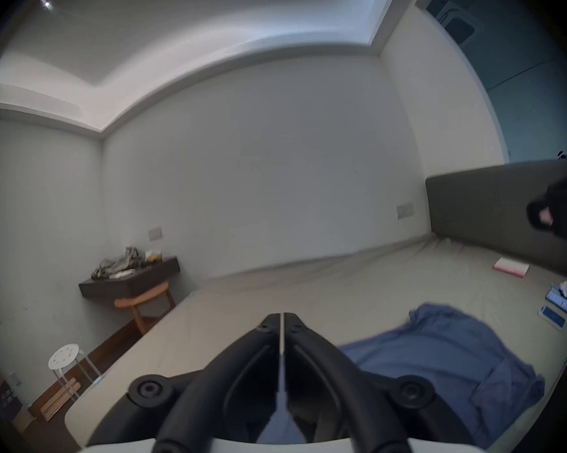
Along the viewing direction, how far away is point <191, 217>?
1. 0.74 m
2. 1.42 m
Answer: 2
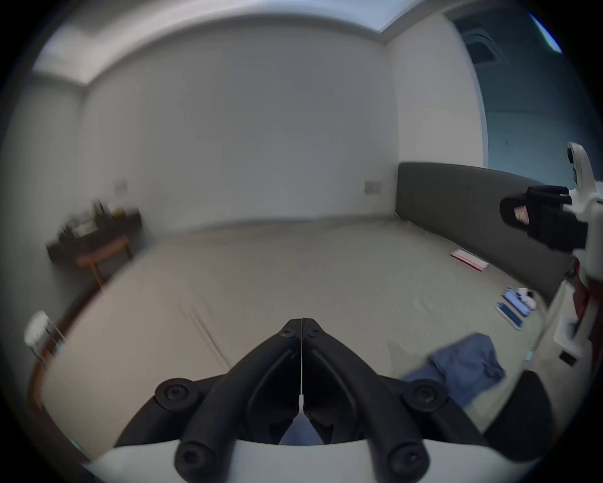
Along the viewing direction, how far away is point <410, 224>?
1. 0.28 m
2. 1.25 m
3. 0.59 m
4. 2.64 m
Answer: 2
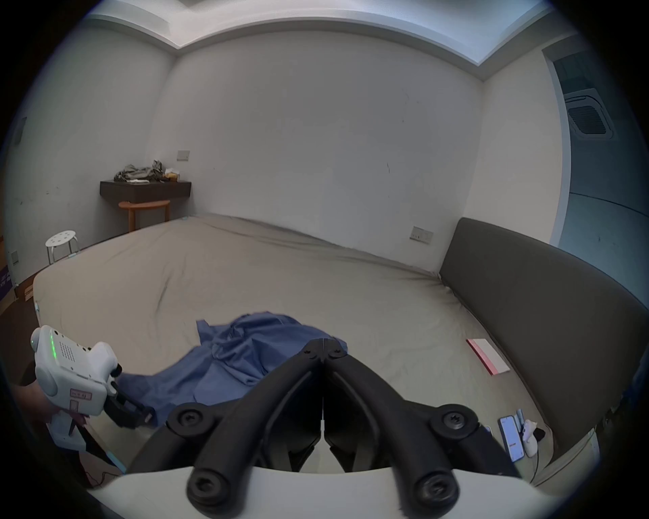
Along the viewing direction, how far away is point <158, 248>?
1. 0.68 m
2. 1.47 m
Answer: 1
